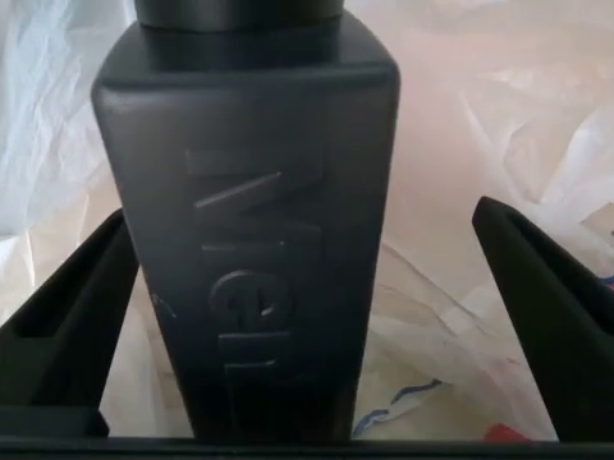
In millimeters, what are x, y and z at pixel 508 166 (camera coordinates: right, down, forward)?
(95, -30, 204)

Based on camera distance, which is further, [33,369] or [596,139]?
[596,139]

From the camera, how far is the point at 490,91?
192 millimetres

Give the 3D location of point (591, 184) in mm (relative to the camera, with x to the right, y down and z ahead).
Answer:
(129, -21, 197)

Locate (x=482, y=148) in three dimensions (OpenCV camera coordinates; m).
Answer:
(0.083, -0.039, 0.204)

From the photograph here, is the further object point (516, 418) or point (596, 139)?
point (596, 139)

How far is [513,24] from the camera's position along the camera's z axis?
169 mm

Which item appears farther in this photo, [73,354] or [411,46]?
[411,46]

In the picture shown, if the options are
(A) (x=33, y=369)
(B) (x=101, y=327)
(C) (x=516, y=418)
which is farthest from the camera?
(C) (x=516, y=418)

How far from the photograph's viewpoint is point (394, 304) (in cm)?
14.6

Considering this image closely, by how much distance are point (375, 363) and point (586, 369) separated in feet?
0.20

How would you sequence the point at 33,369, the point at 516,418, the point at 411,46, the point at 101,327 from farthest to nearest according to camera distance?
1. the point at 411,46
2. the point at 516,418
3. the point at 101,327
4. the point at 33,369

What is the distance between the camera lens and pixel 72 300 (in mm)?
82

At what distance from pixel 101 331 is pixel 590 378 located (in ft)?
0.31

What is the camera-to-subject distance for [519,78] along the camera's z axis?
187mm

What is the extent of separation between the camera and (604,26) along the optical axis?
0.16 metres

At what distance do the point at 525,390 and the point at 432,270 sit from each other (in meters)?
0.05

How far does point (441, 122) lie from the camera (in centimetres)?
19.6

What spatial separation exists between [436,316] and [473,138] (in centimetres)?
10.0

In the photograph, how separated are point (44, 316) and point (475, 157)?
0.615 feet

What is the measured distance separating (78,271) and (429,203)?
0.15 metres

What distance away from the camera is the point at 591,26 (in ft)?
0.54

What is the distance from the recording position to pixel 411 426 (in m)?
0.12
